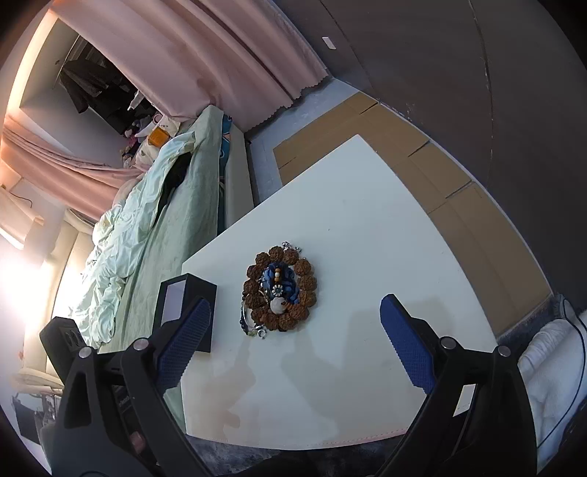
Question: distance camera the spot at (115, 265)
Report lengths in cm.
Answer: around 74.0 cm

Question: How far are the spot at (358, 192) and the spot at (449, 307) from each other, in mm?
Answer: around 175 mm

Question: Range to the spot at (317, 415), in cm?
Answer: around 17.5 cm

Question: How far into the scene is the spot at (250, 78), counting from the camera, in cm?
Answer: around 128.5 cm

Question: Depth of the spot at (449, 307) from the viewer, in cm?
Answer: around 15.6 cm

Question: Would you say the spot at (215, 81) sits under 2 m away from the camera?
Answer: yes

